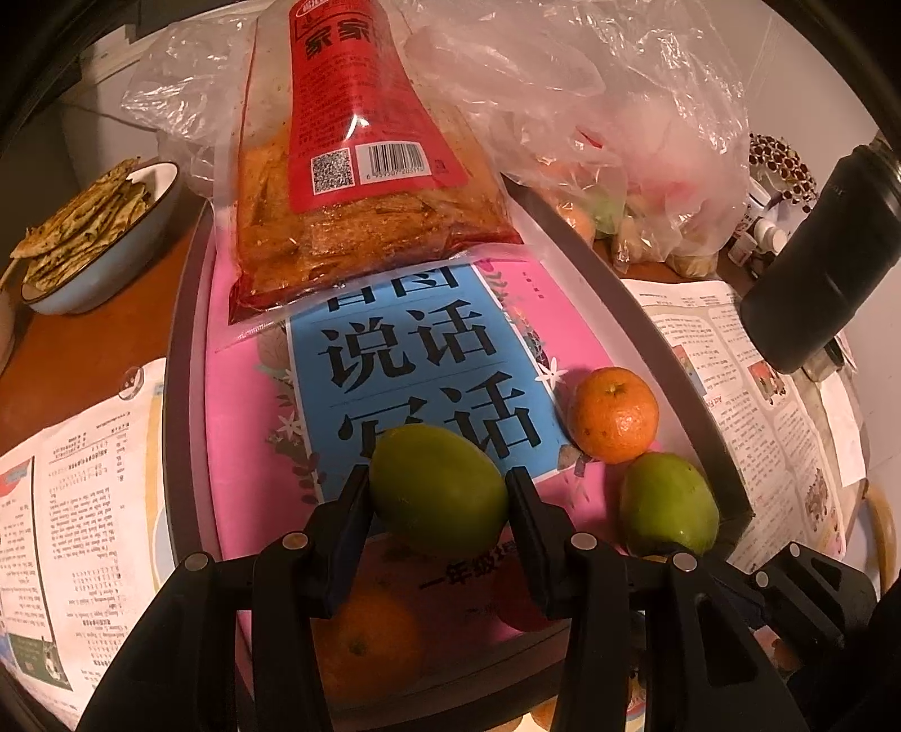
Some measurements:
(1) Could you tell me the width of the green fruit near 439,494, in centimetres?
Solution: 4.5
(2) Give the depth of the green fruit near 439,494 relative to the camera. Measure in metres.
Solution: 0.093
